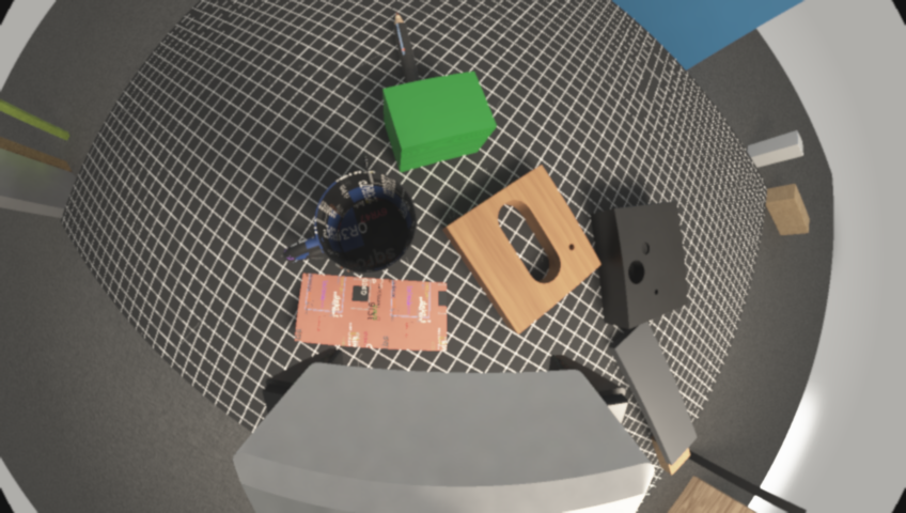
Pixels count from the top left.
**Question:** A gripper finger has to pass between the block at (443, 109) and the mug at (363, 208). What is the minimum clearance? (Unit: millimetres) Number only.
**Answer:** 28

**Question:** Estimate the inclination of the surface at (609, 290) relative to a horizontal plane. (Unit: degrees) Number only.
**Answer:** 90

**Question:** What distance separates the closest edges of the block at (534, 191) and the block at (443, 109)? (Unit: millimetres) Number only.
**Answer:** 46

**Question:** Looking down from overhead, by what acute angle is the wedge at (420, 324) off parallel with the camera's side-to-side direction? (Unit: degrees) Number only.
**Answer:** 4

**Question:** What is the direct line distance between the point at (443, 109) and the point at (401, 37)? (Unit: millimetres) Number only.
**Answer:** 135

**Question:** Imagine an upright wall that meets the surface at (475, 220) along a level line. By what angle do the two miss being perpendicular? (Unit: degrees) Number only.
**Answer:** 0

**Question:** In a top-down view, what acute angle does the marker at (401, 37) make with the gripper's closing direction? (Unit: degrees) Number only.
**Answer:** 75

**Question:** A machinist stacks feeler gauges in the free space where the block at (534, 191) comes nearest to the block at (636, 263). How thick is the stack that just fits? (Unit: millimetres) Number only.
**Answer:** 13

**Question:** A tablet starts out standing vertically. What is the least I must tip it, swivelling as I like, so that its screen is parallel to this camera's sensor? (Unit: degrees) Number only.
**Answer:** 79

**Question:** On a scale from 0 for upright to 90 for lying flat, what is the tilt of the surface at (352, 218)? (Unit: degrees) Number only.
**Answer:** 89

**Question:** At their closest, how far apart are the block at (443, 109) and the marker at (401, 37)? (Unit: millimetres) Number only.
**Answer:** 7

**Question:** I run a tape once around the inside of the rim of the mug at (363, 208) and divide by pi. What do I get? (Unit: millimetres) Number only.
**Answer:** 69

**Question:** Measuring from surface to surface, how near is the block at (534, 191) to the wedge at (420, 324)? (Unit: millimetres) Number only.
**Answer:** 25

